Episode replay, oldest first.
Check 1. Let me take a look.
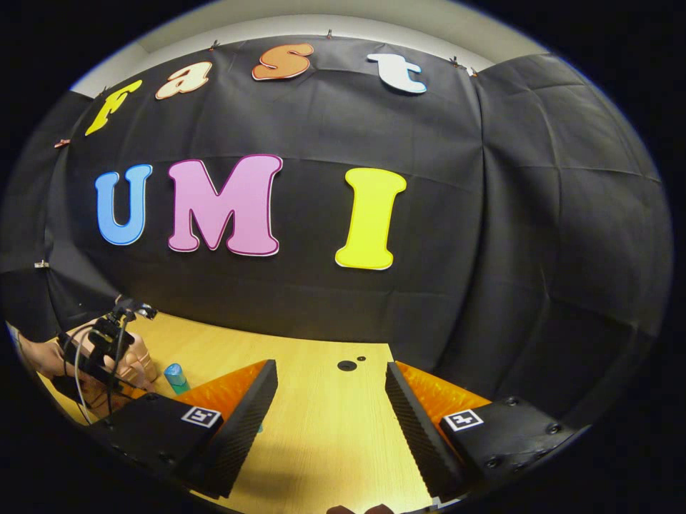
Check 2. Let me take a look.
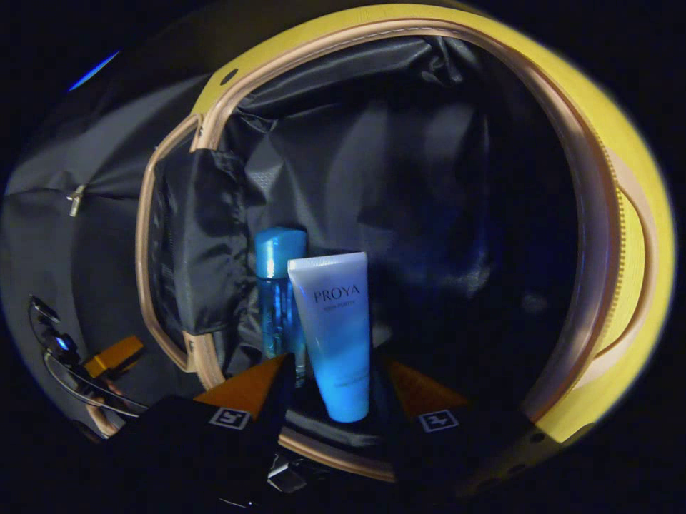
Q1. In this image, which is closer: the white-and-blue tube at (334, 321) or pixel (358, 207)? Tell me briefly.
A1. It's the white-and-blue tube at (334, 321).

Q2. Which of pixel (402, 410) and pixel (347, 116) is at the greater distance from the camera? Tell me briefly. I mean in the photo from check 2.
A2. Pixel (347, 116).

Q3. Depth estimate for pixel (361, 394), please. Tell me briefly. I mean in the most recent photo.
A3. Pixel (361, 394) sits about 0.129 metres away.

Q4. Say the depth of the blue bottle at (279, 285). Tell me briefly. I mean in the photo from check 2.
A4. The depth is 0.153 metres.

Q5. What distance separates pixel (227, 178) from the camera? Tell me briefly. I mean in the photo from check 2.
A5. Estimated at 0.167 metres.

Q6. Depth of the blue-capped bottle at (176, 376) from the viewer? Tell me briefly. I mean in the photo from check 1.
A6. Depth: 0.259 metres.

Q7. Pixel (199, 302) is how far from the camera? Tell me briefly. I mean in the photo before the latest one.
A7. I'd estimate 0.608 metres.

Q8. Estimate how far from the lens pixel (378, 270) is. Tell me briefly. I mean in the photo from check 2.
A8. Around 0.151 metres.

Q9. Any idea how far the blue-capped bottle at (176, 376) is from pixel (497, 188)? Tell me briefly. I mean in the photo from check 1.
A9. That's roughly 0.935 metres.

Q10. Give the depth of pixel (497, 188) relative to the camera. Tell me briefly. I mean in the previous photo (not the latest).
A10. 0.549 metres.

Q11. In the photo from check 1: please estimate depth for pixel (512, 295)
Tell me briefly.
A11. That's 0.508 metres.

